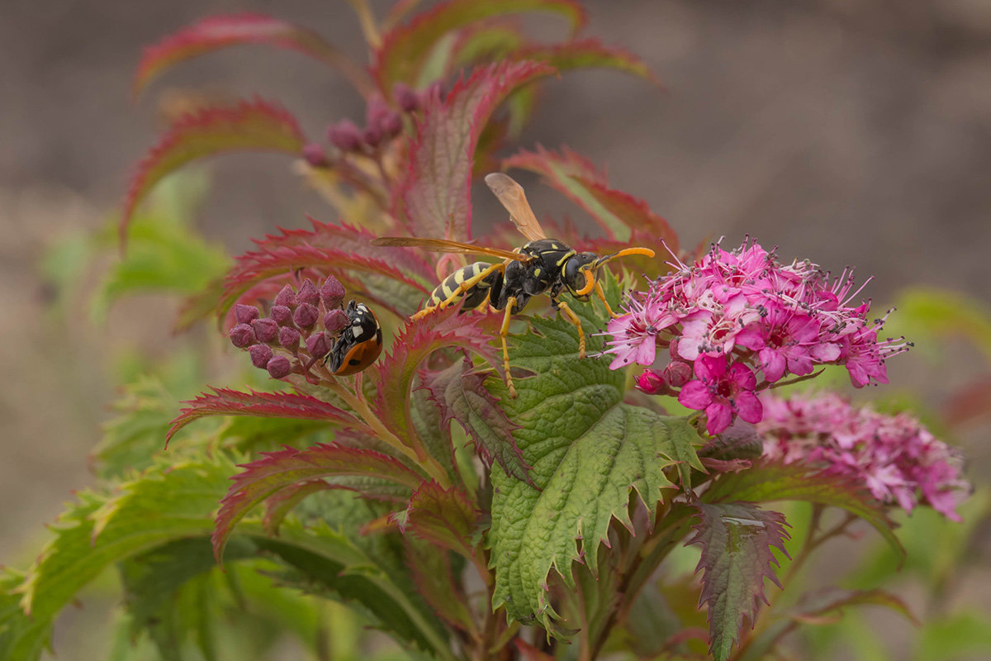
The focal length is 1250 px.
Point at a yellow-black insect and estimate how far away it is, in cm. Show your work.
Location: (516, 269)
Endpoints: (372, 242), (653, 256)
Apparent span = sqrt((653 - 372)^2 + (256 - 242)^2) = 281 px
Physical span: about 2.4 cm
Distance from the camera = focal length * physical span / apparent span = 1250 * 2.4 / 281 = 10.7 cm
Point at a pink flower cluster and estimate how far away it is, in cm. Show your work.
Location: (745, 331)
Endpoints: (609, 340), (906, 343)
Apparent span = sqrt((906 - 609)^2 + (343 - 340)^2) = 297 px
Physical span: about 2.3 cm
Distance from the camera = focal length * physical span / apparent span = 1250 * 2.3 / 297 = 9.7 cm
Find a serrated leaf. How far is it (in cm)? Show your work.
Location: (569, 462)
Endpoints: (539, 620), (610, 281)
Apparent span = sqrt((610 - 539)^2 + (620 - 281)^2) = 346 px
Physical span: about 2.6 cm
Distance from the camera = focal length * physical span / apparent span = 1250 * 2.6 / 346 = 9.4 cm
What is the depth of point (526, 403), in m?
0.10
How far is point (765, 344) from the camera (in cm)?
9.6
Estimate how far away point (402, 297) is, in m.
0.11
